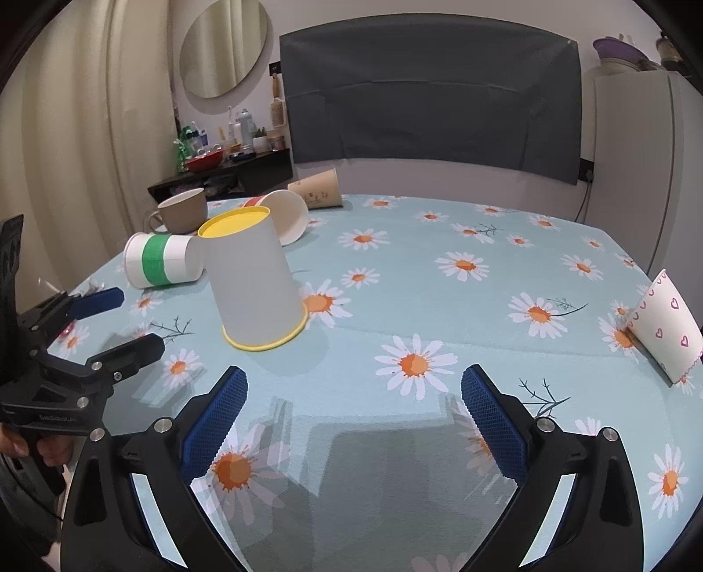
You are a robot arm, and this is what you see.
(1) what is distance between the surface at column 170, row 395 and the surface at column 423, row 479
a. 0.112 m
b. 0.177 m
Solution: b. 0.177 m
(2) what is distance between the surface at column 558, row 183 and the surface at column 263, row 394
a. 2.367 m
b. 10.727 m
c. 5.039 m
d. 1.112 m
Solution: d. 1.112 m
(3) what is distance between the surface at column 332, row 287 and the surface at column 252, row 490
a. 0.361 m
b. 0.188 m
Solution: b. 0.188 m
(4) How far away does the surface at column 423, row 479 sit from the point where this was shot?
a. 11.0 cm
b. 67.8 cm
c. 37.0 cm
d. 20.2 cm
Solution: a. 11.0 cm
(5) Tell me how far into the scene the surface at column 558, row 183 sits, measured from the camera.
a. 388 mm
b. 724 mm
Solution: b. 724 mm
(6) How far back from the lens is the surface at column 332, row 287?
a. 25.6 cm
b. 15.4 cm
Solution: a. 25.6 cm
